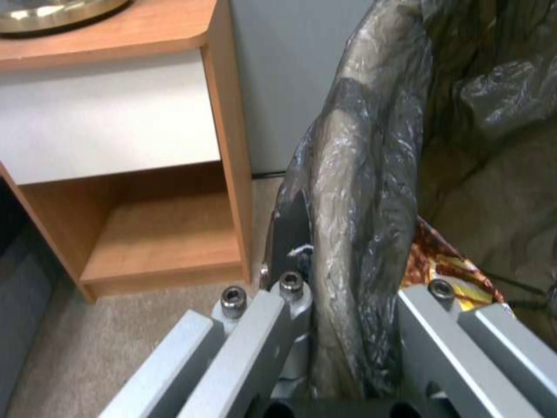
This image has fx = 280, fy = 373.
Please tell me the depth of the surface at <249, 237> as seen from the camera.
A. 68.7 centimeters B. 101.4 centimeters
A. 68.7 centimeters
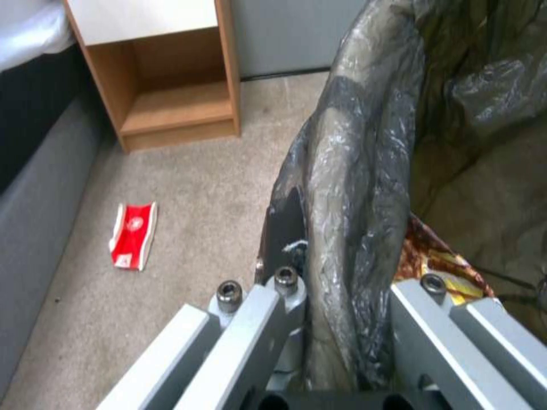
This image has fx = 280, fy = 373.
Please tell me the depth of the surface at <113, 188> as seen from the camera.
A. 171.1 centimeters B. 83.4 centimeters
B. 83.4 centimeters
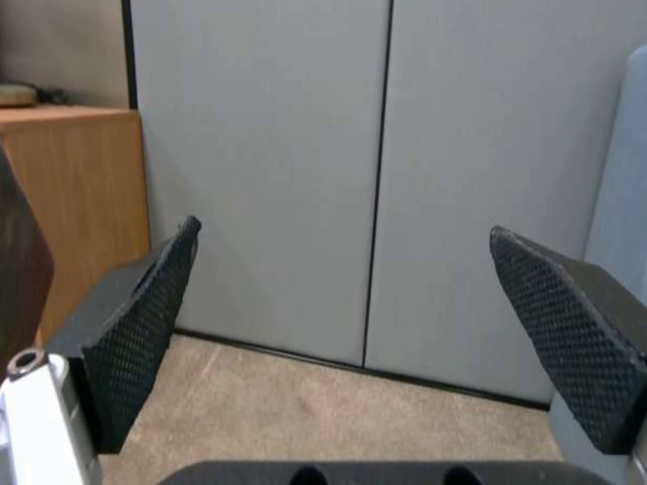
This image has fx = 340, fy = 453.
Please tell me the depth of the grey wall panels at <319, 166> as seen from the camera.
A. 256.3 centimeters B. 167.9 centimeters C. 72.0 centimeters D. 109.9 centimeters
C. 72.0 centimeters
